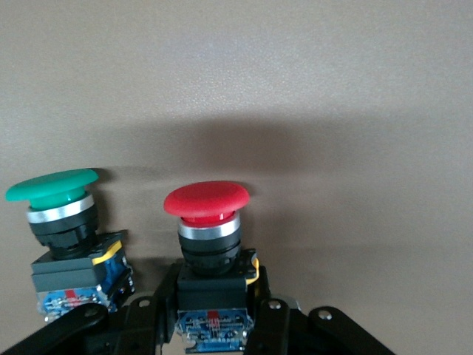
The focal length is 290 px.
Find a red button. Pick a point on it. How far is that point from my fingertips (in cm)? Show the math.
Where the fingertips would meet: at (219, 282), depth: about 16.4 cm
Red button: at (209, 201), depth: about 12.3 cm
Ahead = object depth - fingertip depth = 12.3 - 16.4 = -4.1 cm
Right of the fingertips: about -0.2 cm
Down from the fingertips: about -5.0 cm
Total distance = sqrt(ahead^2 + right^2 + down^2) = sqrt((-4.1)^2 + (-0.2)^2 + (-5.0)^2) = 6.5 cm
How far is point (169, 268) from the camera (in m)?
0.162
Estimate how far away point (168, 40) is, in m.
0.137
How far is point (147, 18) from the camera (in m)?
0.136
